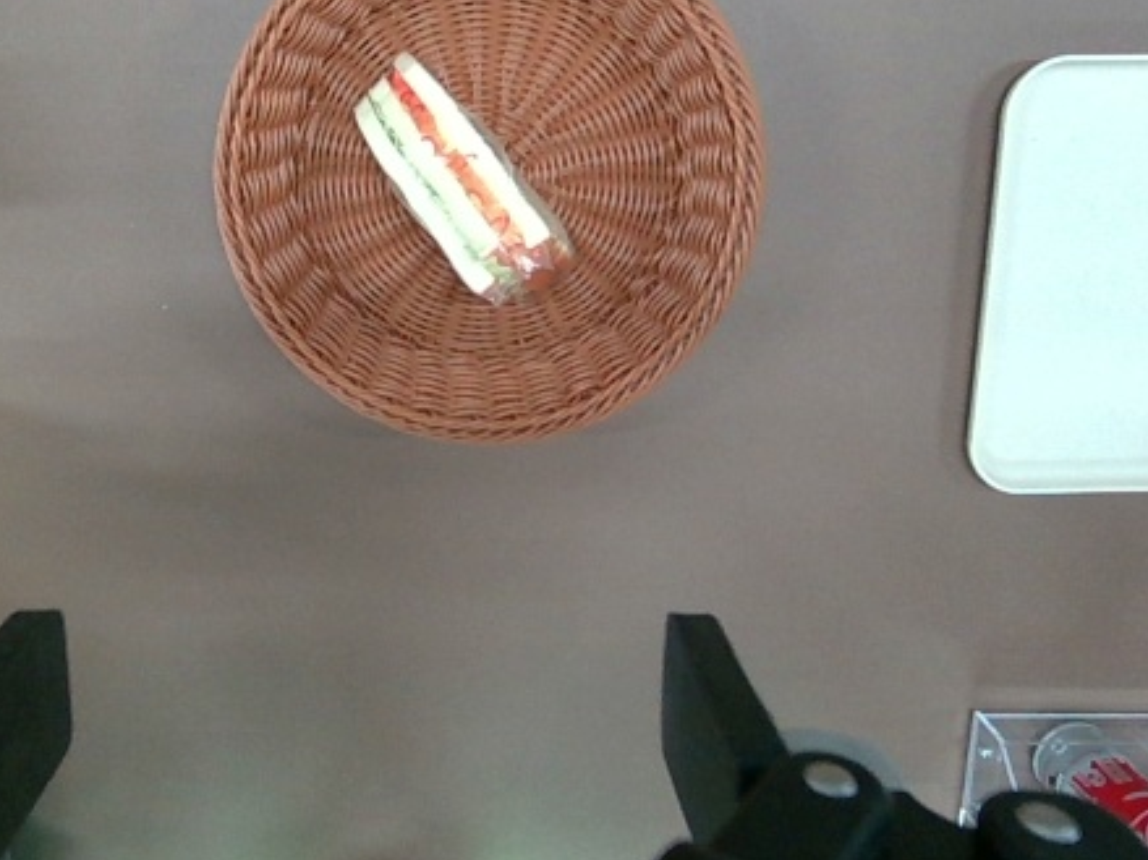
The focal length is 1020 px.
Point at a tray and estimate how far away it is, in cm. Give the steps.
Pixel: (1131, 296)
Edge pixels: (1123, 58), (1123, 490)
Apparent span = 490 - 58 = 432 px
Physical span: about 26.7 cm
Distance from the camera = focal length * physical span / apparent span = 1020 * 26.7 / 432 = 63.0 cm
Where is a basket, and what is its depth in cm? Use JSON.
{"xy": [560, 27], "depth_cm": 56.9}
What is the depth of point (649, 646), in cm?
66.5
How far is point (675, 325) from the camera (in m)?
0.568
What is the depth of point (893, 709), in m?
0.673
